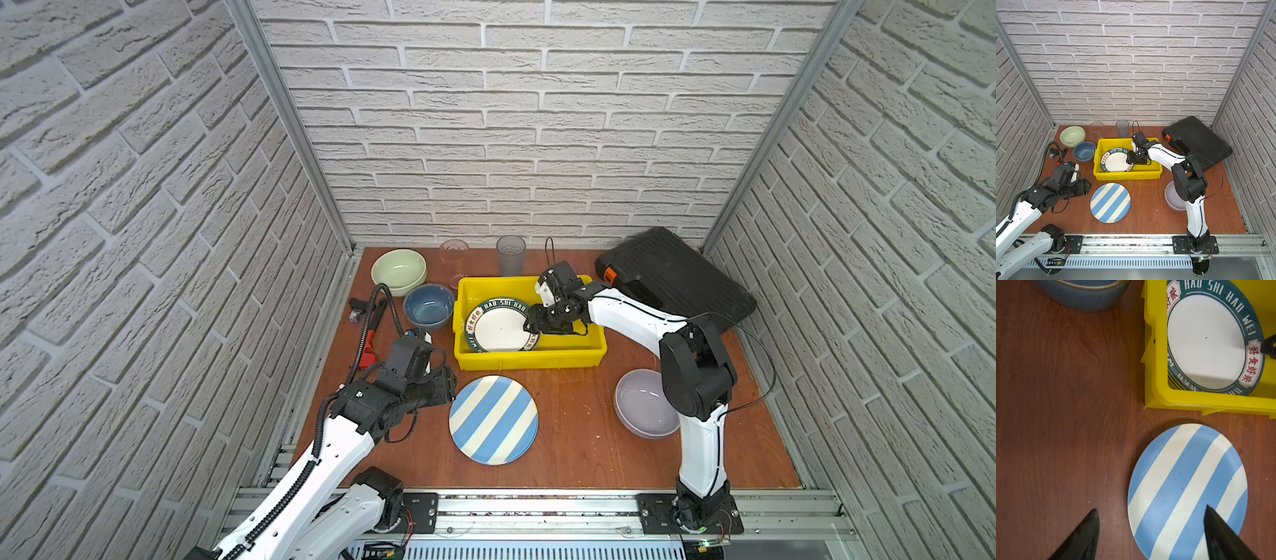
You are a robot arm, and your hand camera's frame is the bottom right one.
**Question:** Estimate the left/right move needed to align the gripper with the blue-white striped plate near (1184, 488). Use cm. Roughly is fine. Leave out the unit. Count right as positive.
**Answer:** 5

